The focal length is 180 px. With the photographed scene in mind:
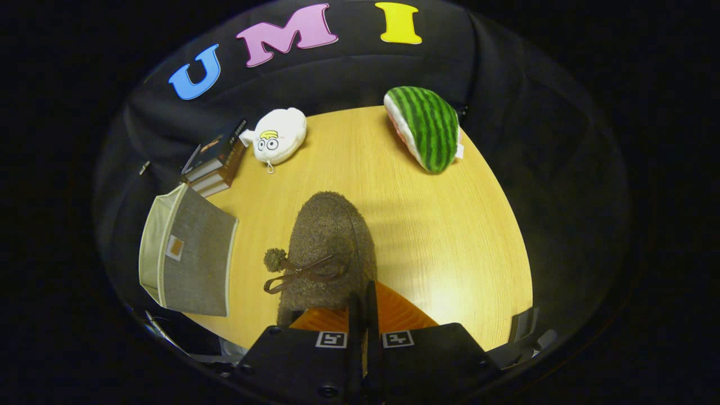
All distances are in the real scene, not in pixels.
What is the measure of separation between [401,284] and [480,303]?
0.461 feet

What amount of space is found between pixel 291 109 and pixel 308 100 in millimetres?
233

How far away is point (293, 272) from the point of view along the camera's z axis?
129 millimetres

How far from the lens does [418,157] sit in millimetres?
340

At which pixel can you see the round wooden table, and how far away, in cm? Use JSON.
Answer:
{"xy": [450, 235], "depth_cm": 28.7}

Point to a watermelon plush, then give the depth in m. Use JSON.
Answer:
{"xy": [427, 126], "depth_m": 0.298}

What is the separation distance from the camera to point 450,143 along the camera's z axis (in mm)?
304

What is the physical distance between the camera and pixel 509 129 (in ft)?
1.655

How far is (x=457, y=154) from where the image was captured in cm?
33.4

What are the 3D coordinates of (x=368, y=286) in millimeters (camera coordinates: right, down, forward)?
(3, 69, 135)

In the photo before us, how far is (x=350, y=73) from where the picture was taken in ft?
1.669

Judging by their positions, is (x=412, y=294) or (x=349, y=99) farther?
(x=349, y=99)

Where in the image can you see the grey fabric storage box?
(194,262)

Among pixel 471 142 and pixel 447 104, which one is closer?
pixel 447 104

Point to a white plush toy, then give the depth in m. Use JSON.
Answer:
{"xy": [278, 138], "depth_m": 0.392}

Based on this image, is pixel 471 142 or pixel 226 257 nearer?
pixel 226 257

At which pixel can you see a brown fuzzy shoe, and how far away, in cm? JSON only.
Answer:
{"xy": [332, 242], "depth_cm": 14.5}

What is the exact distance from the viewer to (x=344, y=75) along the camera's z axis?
0.514 m

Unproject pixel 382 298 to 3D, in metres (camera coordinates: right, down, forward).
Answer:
(0.012, 0.070, 0.113)

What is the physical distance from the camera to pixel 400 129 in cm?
33.7

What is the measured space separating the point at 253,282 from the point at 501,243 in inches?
18.66

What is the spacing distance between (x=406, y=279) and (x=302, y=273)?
7.41 inches

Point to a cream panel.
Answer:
(154,247)
